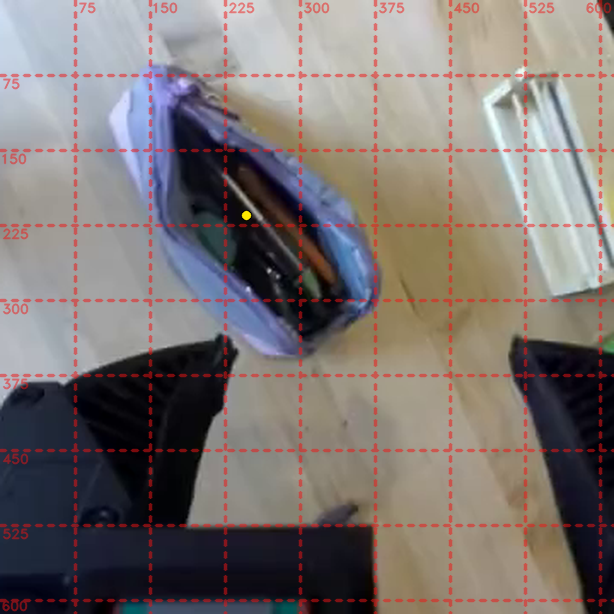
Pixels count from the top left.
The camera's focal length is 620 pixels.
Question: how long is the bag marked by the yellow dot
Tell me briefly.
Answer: Estimated 208 mm.

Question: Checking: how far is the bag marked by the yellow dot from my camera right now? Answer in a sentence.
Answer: I'd say 424 mm.

